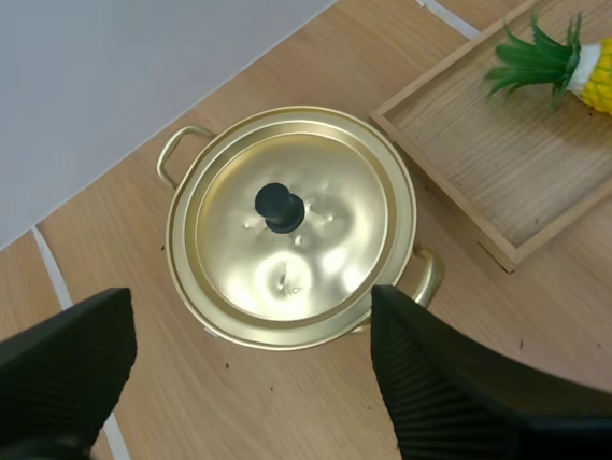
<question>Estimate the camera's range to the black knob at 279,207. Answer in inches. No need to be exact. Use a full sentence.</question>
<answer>In camera coordinates, the black knob at 279,207 has a depth of 10 inches.</answer>
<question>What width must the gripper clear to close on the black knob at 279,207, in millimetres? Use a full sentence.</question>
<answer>From the image, the width of the black knob at 279,207 is estimated at 23 millimetres.</answer>
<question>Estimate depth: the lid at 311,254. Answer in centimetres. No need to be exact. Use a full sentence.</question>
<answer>The estimated depth of the lid at 311,254 from the camera is 26 centimetres.</answer>
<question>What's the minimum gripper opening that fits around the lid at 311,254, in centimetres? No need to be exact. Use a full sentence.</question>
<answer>The span of the lid at 311,254 from edge to edge is 17 centimetres.</answer>
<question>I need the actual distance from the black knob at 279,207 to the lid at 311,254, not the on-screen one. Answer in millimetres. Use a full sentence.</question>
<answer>The direct distance between the black knob at 279,207 and the lid at 311,254 works out to 38 millimetres.</answer>
